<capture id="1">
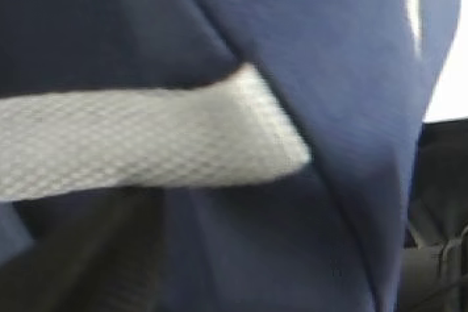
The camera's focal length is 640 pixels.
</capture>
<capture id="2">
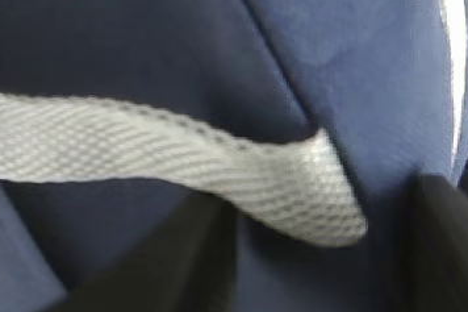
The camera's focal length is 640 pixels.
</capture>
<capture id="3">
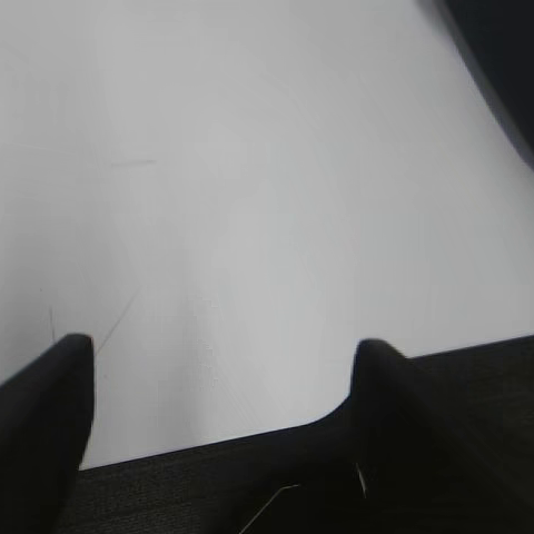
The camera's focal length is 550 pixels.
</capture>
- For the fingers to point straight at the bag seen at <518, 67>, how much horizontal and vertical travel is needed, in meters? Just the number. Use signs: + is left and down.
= (-0.211, -0.055)
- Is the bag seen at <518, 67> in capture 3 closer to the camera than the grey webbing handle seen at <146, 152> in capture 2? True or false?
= False
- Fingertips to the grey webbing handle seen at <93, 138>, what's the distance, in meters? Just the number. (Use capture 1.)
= 0.048
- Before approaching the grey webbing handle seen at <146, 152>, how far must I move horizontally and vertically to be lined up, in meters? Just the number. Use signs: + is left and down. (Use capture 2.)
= (0.030, -0.027)
